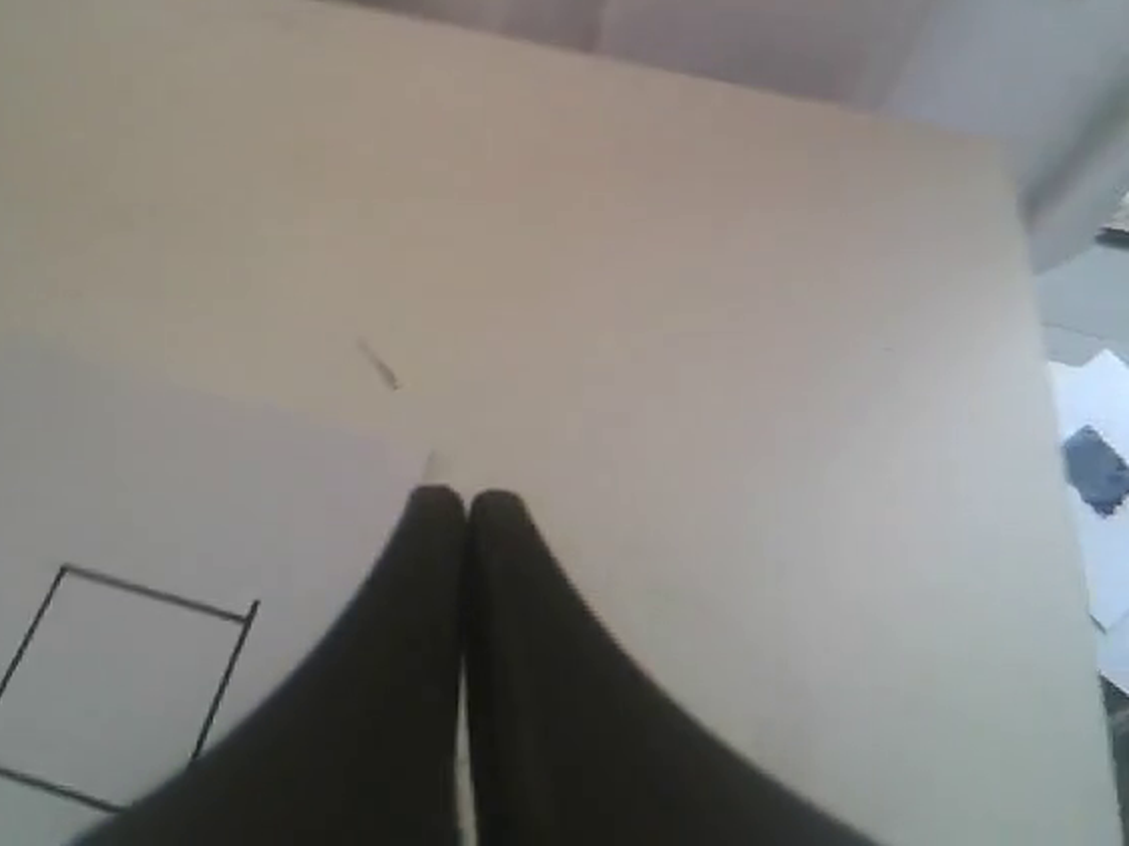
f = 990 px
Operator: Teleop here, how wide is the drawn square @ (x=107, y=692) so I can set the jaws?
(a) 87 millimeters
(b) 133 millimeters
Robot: a
